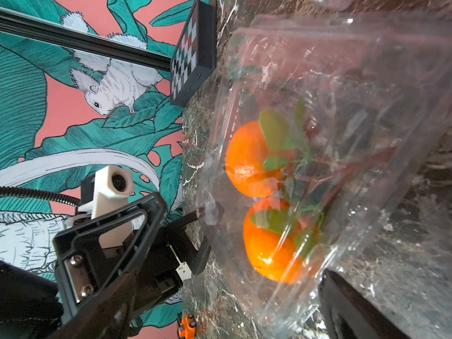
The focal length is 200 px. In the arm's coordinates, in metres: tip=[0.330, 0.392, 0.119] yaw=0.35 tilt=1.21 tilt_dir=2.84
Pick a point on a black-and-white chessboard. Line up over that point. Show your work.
Black-and-white chessboard: pixel (193, 60)
Spot straight below the gripper: (360, 255)
Gap right in the picture ≈ -0.255 m
Gap up in the picture ≈ 0.281 m
Picture right, in the arm's axes = (cos(yaw), sin(yaw)) = (cos(0.35), sin(0.35)) = (0.939, 0.343)
Picture up, in the arm's axes = (-sin(yaw), cos(yaw)) = (-0.343, 0.939)
Move = gap right × picture right + gap up × picture up = -0.255 × (0.939, 0.343) + 0.281 × (-0.343, 0.939) = (-0.336, 0.176) m
Goal = tip + move = (0.330, 0.392) + (-0.336, 0.176) = (-0.006, 0.568) m
Length of the move = √((-0.336)² + 0.176²) = 0.379 m
Lined up already (within 0.02 m)? 0.379 ≥ 0.02, so no
